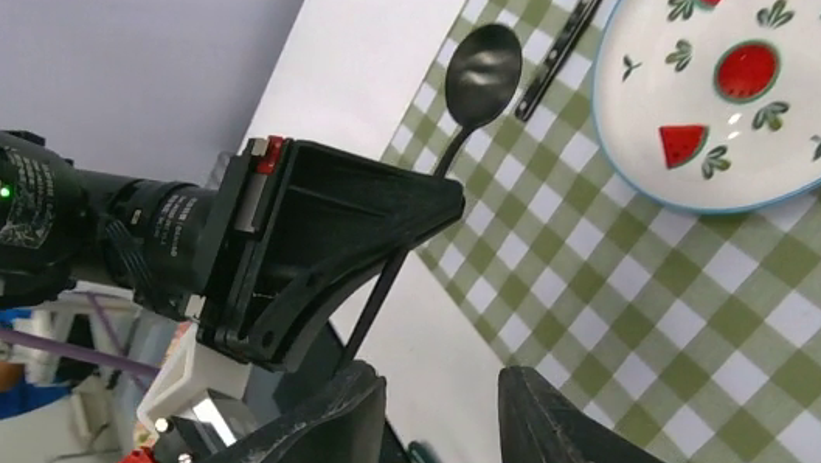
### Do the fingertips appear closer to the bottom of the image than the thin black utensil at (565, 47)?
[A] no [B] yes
[B]

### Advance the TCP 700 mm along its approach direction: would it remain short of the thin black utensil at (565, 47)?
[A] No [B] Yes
[A]

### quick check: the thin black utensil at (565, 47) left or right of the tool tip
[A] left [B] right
[B]

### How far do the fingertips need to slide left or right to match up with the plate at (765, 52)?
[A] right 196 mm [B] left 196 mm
[A]

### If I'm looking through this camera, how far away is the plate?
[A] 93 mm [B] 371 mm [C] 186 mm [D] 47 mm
[B]

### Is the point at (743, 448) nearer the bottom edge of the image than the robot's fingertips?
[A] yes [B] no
[A]

